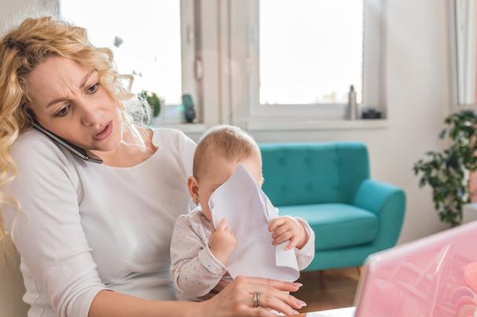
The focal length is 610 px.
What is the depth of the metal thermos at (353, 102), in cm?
456.2
